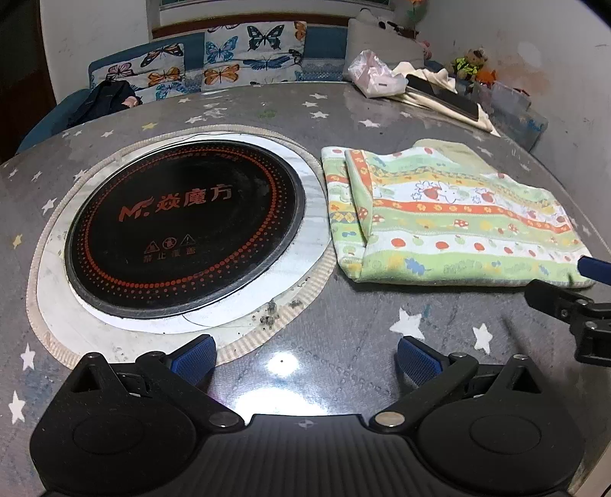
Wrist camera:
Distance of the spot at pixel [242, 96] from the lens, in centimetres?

approximately 40.2 centimetres

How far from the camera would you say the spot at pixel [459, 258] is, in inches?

approximately 7.0 inches

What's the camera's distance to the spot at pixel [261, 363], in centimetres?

approximately 15.2 centimetres

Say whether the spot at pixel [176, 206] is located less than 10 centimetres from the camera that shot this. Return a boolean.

false

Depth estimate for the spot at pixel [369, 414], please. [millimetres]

approximately 136 millimetres

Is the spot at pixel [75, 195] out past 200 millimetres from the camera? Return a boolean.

true

